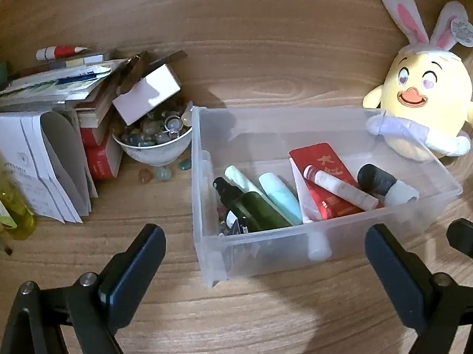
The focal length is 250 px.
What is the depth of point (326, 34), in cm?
32.6
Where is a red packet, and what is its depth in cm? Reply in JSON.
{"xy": [319, 155], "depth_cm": 29.0}
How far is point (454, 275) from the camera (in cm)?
19.9
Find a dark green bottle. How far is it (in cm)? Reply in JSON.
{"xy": [248, 205], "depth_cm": 21.0}
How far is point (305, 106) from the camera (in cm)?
39.5
